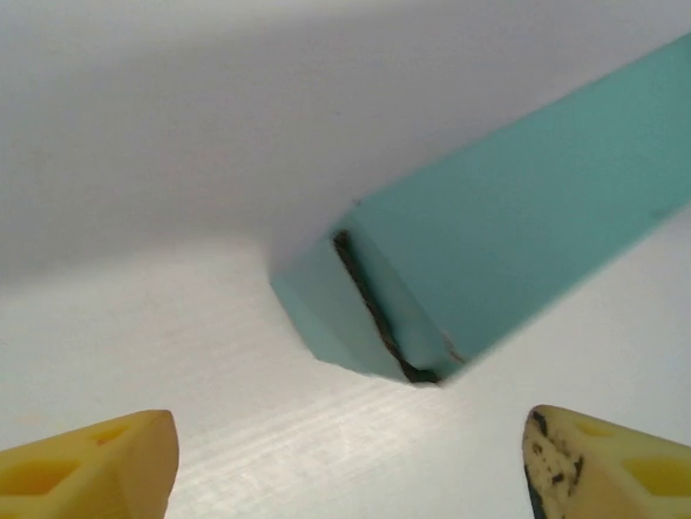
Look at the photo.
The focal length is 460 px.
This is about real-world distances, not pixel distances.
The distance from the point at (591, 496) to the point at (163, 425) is 3.0 in.
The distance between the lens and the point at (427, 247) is 3.9 in.
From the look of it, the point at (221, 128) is 7.3 in from the camera.
